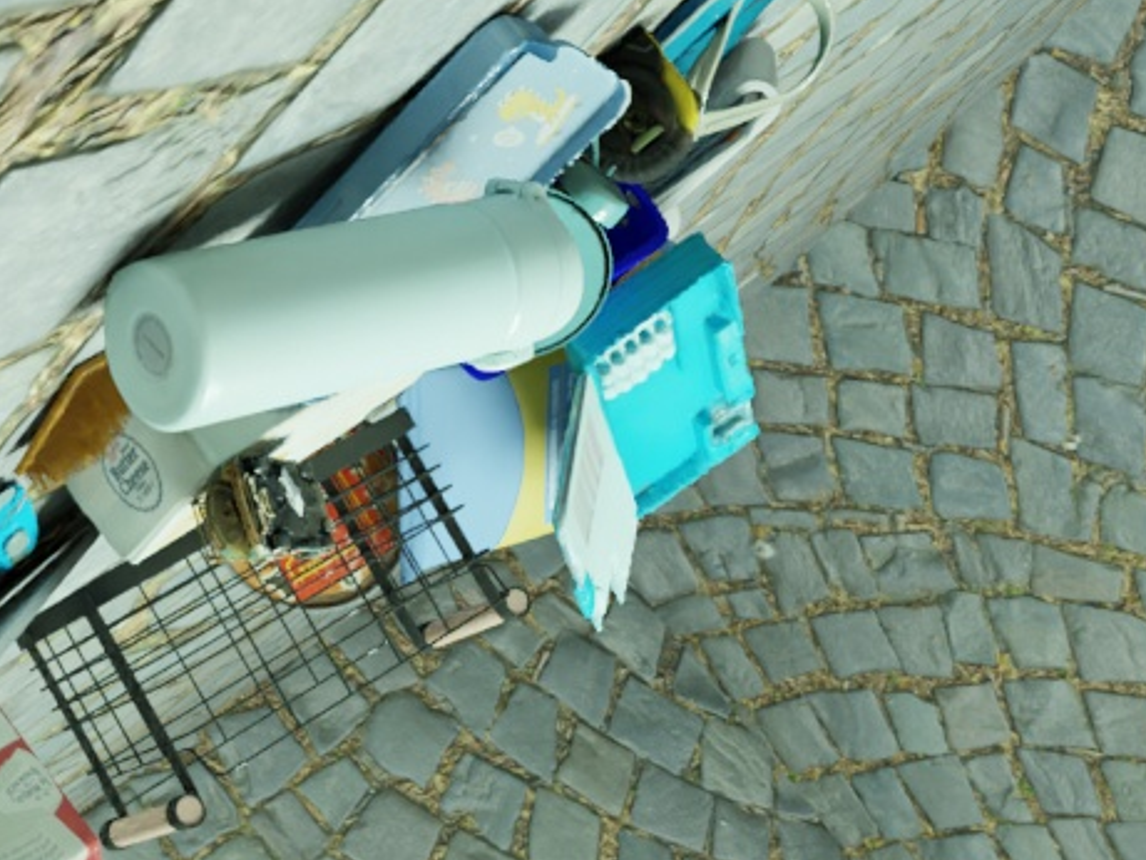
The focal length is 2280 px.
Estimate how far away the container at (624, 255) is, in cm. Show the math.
Edges: (459, 367), (660, 208)
Physical size across the line of sight: about 13.4 cm
Size in the image = sqrt((660 - 459)^2 + (367 - 208)^2) = 256 px
Distance = focal length * physical size / size in the image = 2280 * 13.4 / 256 = 119.3 cm
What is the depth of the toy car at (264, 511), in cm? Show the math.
Edges: (198, 510), (325, 511)
Physical size across the line of sight: about 5.7 cm
Size in the image = sqrt((325 - 198)^2 + (511 - 510)^2) = 127 px
Distance = focal length * physical size / size in the image = 2280 * 5.7 / 127 = 102.3 cm
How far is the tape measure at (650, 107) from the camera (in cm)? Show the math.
Edges: (648, 30), (645, 183)
Physical size across the line of sight: about 7.4 cm
Size in the image = sqrt((648 - 645)^2 + (183 - 30)^2) = 153 px
Distance = focal length * physical size / size in the image = 2280 * 7.4 / 153 = 110.3 cm
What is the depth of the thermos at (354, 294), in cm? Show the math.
Edges: (107, 357), (605, 255)
Physical size across the line of sight: about 20.0 cm
Size in the image = sqrt((605 - 107)^2 + (357 - 255)^2) = 508 px
Distance = focal length * physical size / size in the image = 2280 * 20.0 / 508 = 89.8 cm
